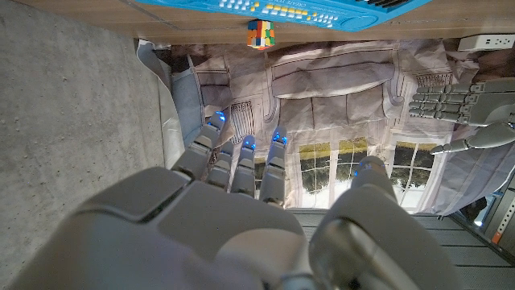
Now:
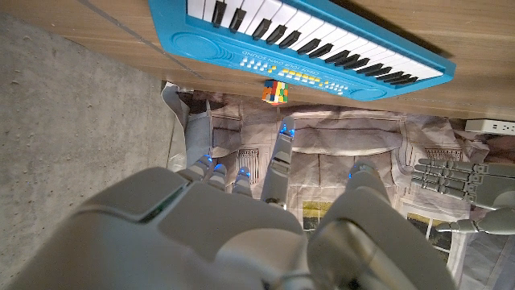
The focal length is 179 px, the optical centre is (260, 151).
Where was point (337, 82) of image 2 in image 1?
[326, 13]
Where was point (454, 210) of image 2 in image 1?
[439, 132]
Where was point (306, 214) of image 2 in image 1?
[303, 157]
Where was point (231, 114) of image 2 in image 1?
[216, 68]
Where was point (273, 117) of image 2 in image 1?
[261, 64]
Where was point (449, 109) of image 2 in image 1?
[444, 28]
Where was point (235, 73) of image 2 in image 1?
[214, 18]
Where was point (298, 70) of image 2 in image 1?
[284, 4]
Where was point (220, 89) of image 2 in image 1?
[200, 39]
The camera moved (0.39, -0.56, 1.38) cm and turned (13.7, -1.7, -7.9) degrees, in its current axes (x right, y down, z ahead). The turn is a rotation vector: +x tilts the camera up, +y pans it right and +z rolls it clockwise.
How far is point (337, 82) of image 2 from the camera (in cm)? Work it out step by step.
In image 1: (326, 13)
Lens distortion: small, but non-square pixels can throw off triangulation
Estimated depth ~ 31.9 cm
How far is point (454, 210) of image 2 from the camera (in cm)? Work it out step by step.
In image 1: (439, 132)
Lens distortion: small
Without the rotation = (439, 132) rotated by (-13.7, 1.7, 7.9) degrees = (452, 202)
Disparity in y = 202 - 210 = -8 px, too small to triangulate
Estimated depth ~ 78.1 cm
